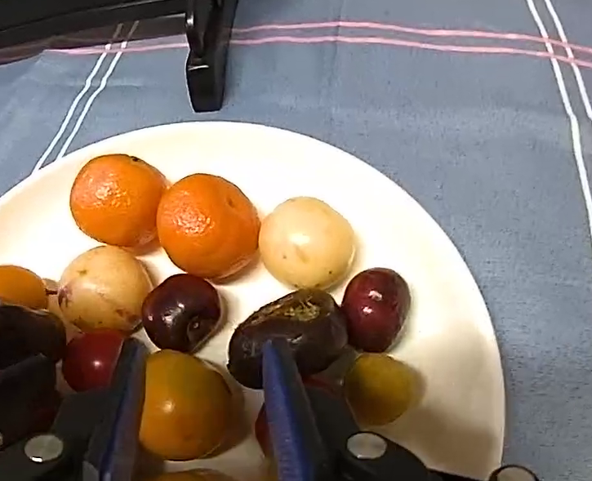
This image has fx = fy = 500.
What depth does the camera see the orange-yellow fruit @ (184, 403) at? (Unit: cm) I'd estimate 15.8 cm.
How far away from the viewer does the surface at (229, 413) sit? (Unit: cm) The depth is 16.6 cm.
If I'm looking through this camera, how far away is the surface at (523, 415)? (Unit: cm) The depth is 17.2 cm.
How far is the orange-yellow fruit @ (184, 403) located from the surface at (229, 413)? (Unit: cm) Around 1.7 cm.
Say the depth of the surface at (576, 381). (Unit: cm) 17.4 cm from the camera.
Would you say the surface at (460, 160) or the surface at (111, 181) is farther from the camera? The surface at (460, 160) is deeper.
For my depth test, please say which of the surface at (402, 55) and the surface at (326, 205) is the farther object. I'd go with the surface at (402, 55).
